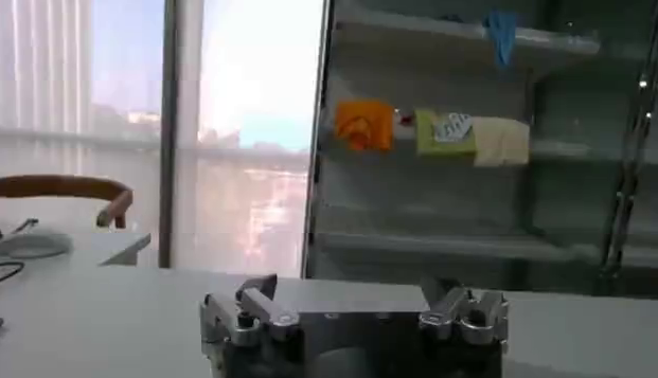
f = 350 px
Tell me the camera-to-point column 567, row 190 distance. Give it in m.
1.30 m.
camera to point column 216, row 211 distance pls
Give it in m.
1.71 m.
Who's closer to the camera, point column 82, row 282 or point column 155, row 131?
Point column 82, row 282.
